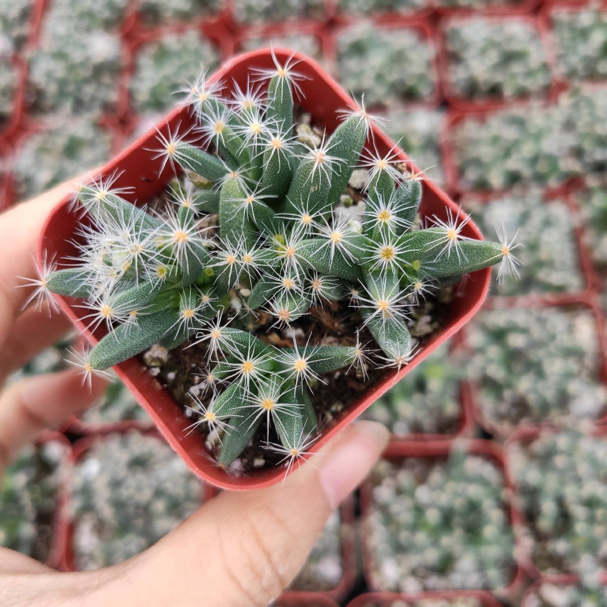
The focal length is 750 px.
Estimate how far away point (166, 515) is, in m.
0.209
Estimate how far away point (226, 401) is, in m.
0.125
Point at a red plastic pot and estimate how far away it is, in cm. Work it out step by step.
Position in the image: (153, 185)
Opposite edges: (180, 452), (322, 70)
Apparent size = sqrt((322 - 180)^2 + (452 - 70)^2) = 408 px
Real size: about 7.7 cm
Depth = focal length * real size / apparent size = 750 * 7.7 / 408 = 14.2 cm
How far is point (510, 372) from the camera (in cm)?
21.1
